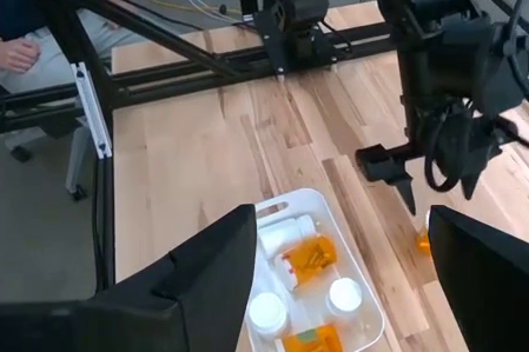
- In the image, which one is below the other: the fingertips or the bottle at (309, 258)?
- the bottle at (309, 258)
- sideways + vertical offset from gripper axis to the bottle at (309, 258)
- left by 1.4 cm, down by 24.2 cm
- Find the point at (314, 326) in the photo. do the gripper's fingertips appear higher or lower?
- higher
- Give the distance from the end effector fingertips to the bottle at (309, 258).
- 39.8 cm
